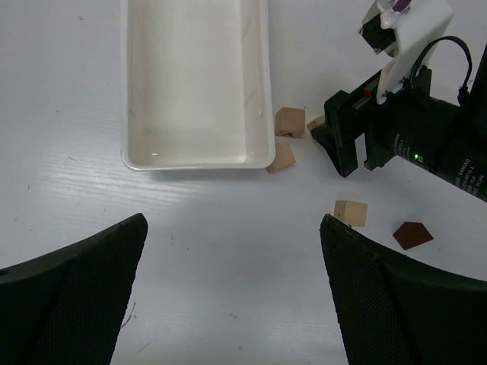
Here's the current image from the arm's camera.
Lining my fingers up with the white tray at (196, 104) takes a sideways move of 54 millimetres left.
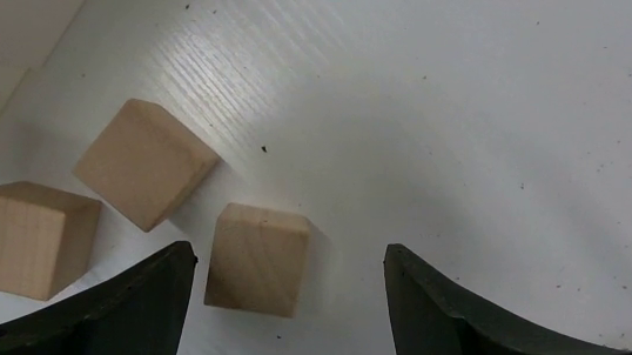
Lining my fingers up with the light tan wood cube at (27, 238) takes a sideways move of 80 millimetres left.
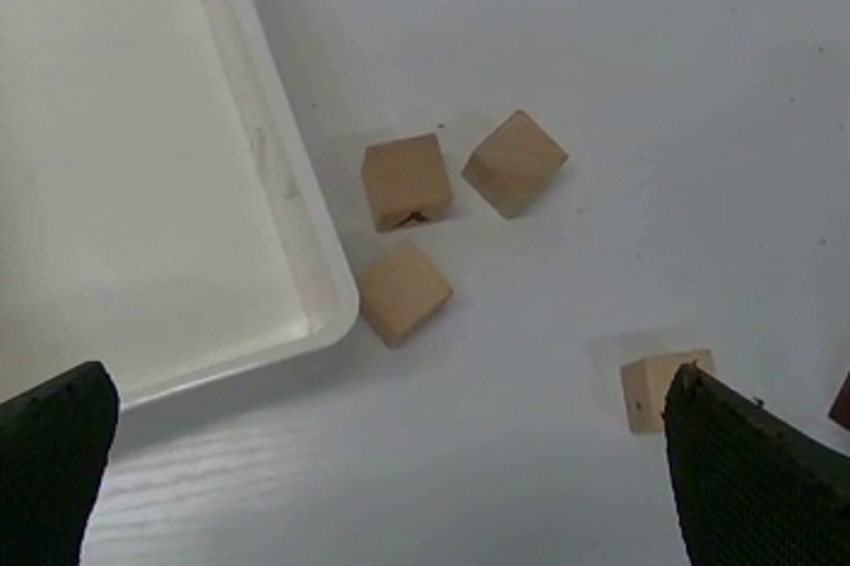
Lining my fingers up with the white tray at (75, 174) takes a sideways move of 139 millimetres left.
